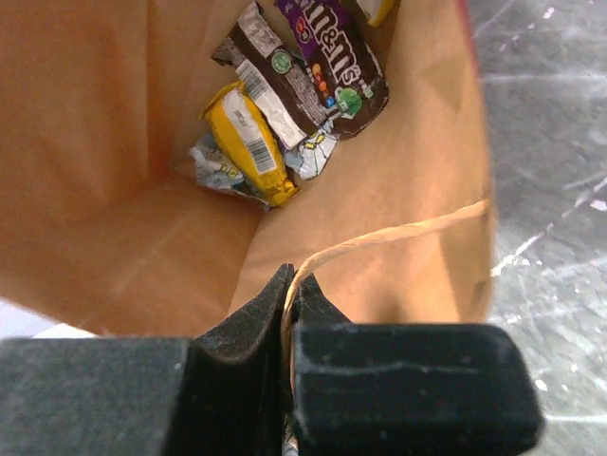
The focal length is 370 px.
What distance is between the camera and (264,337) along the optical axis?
74 millimetres

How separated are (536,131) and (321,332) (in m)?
0.279

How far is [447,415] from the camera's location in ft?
0.096

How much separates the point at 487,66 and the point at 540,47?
0.109 ft

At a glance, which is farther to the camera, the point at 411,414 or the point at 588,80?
the point at 588,80

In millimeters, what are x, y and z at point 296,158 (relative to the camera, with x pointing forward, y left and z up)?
(306, 12, 55)

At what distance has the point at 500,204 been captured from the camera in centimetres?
27.9

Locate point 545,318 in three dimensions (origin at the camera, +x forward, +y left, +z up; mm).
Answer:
(272, -173, -69)

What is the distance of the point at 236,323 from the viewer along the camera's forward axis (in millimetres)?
85

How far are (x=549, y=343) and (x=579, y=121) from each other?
15.8 cm

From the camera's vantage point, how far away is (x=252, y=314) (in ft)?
0.297

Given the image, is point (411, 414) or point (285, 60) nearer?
point (411, 414)

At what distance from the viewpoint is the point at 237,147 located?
0.303 m

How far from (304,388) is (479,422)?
0.014 m

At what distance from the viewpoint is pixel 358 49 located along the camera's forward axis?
0.259m

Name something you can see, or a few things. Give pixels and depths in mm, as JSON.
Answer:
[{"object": "snacks", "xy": [285, 95], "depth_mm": 283}]

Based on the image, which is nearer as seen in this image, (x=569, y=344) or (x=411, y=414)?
(x=411, y=414)

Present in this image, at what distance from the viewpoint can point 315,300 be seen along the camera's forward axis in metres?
0.101
